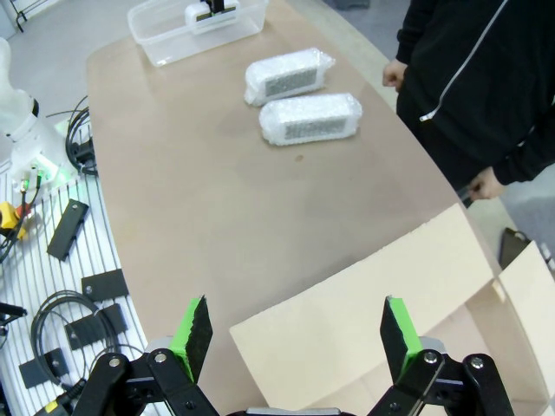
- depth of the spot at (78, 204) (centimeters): 65.3
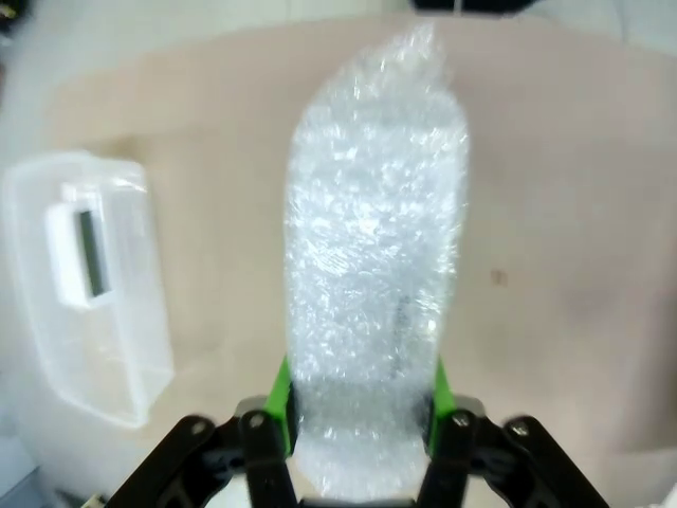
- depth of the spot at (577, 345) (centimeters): 33.4
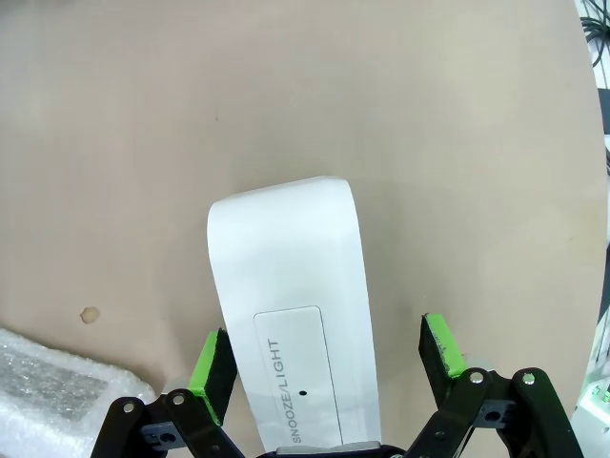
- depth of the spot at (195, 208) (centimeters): 16.9
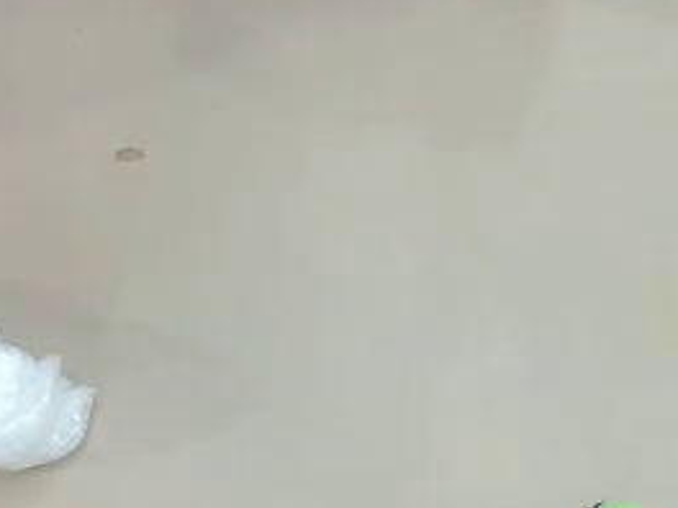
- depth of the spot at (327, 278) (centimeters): 51.3
